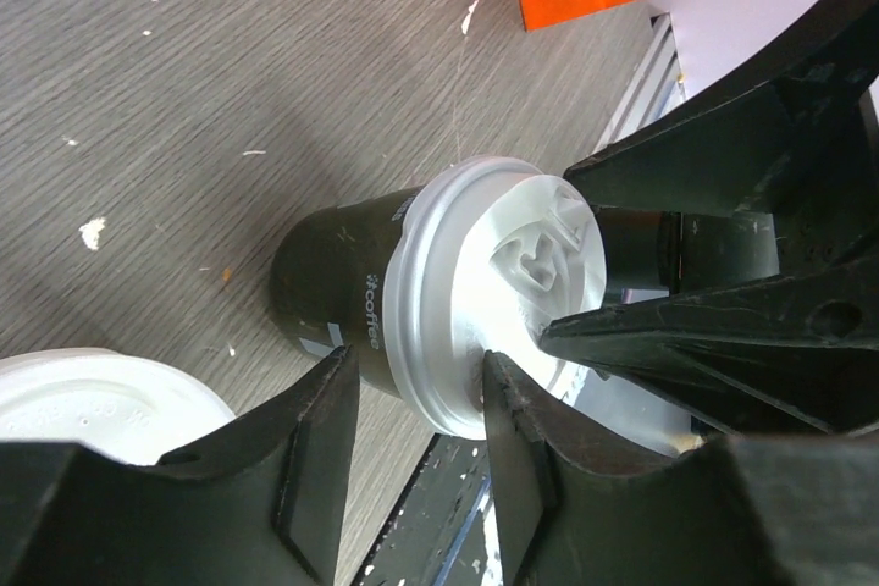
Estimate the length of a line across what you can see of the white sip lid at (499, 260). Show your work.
Actual size: about 8.3 cm
Opposite edges: (464, 436), (519, 162)
Apparent size = sqrt((519 - 464)^2 + (436 - 162)^2) = 279 px
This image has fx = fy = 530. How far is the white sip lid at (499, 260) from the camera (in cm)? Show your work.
Distance from the camera = focal length * actual size / apparent size = 530 * 8.3 / 279 = 15.8 cm
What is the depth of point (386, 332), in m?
0.144
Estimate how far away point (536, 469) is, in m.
0.073
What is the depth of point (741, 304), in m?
0.127
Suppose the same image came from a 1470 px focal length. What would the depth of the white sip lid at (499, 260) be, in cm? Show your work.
Distance from the camera = focal length * actual size / apparent size = 1470 * 8.3 / 279 = 43.7 cm
